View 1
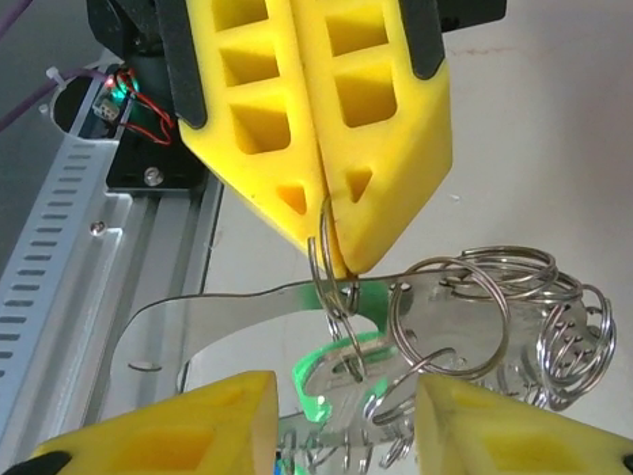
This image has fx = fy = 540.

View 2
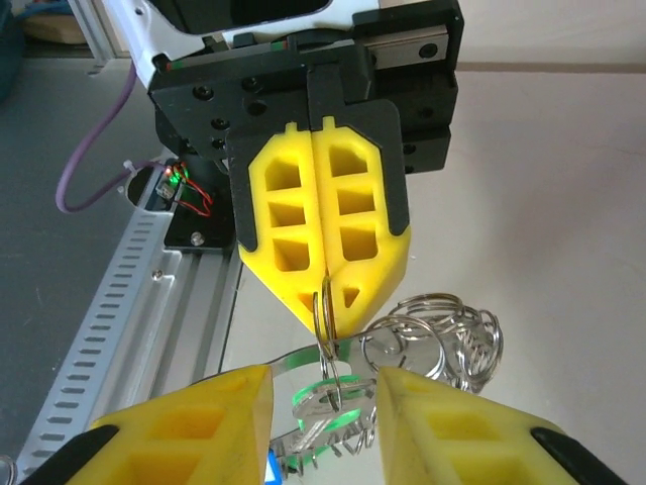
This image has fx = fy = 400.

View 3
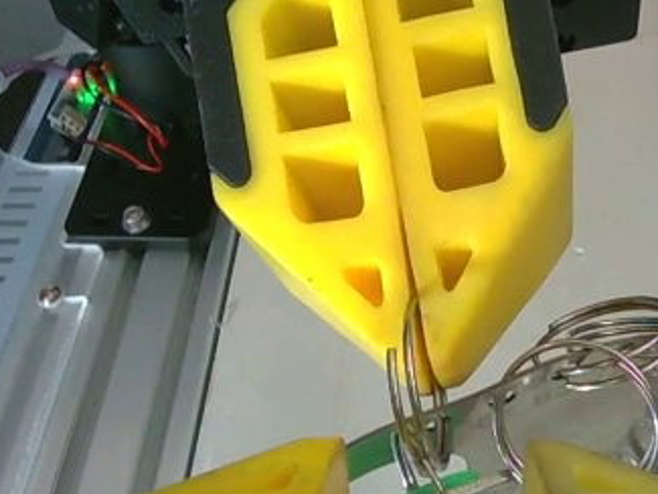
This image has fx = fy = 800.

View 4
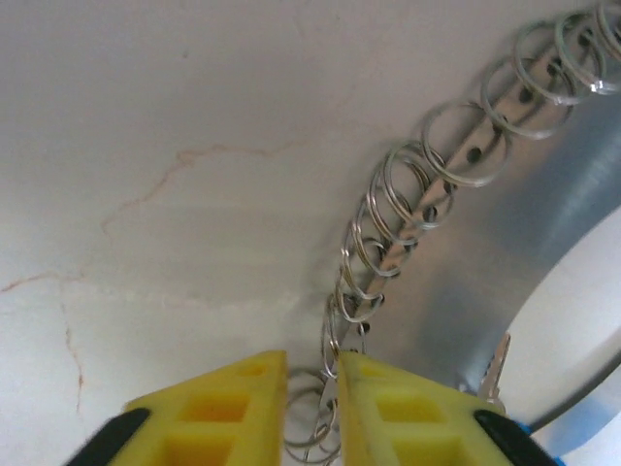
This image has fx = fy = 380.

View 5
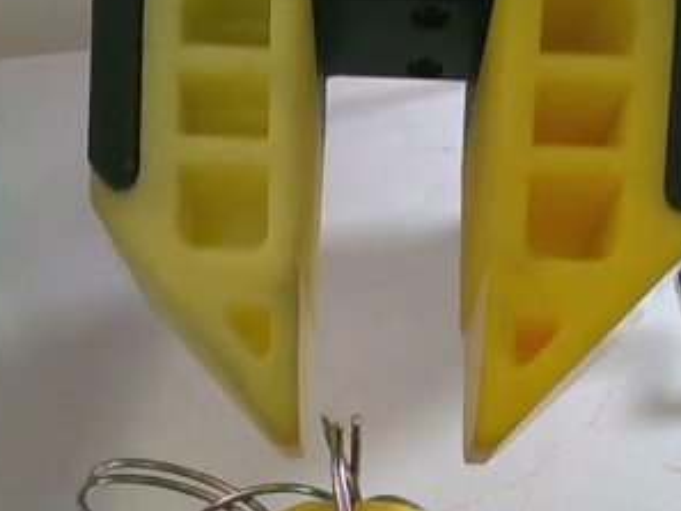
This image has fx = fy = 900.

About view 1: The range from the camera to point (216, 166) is 9.9 cm.
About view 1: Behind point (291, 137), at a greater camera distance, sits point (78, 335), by 23.0 cm.
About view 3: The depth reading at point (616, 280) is 35.7 cm.
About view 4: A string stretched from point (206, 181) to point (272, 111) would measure 2.5 cm.
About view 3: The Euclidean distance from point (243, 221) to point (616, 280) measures 28.7 cm.
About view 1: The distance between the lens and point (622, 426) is 28.0 cm.
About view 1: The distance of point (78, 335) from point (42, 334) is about 2.1 cm.
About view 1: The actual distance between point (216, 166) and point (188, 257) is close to 26.3 cm.
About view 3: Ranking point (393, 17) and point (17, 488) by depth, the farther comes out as point (17, 488).
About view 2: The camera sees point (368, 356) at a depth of 12.1 cm.
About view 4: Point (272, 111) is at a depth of 9.6 cm.
